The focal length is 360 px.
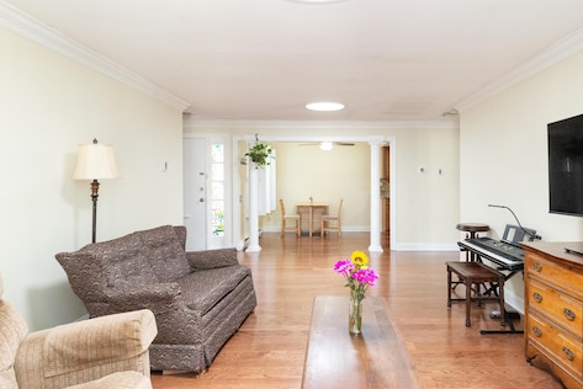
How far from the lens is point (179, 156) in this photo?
4974mm

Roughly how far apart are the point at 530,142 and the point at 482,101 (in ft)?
4.00

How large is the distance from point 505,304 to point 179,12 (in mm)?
3897

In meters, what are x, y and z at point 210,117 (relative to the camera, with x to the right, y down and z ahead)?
(-1.31, -1.28, 6.01)

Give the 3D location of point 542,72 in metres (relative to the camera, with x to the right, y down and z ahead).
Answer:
(2.20, -1.07, 2.90)

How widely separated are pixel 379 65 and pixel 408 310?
2.35 metres

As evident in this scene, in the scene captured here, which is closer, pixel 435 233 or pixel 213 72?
pixel 213 72

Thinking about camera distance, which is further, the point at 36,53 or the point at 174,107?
the point at 174,107

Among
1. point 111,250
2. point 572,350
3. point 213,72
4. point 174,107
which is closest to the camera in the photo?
point 572,350

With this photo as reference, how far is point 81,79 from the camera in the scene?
10.2 ft

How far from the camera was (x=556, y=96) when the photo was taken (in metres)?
2.74

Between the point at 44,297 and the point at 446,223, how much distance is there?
5.56m

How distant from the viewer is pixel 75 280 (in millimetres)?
2488

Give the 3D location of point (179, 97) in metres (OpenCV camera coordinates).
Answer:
(-1.39, -1.23, 4.62)

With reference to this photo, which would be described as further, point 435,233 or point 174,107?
point 435,233

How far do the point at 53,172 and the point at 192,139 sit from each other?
11.9 feet

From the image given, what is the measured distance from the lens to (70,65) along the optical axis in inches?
118

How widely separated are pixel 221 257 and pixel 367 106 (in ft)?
9.32

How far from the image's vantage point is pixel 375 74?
340cm

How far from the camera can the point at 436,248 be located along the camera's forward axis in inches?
242

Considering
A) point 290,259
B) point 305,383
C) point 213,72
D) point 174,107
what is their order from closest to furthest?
point 305,383
point 213,72
point 174,107
point 290,259

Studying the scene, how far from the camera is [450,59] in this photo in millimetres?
2951

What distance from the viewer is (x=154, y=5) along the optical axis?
2.20m
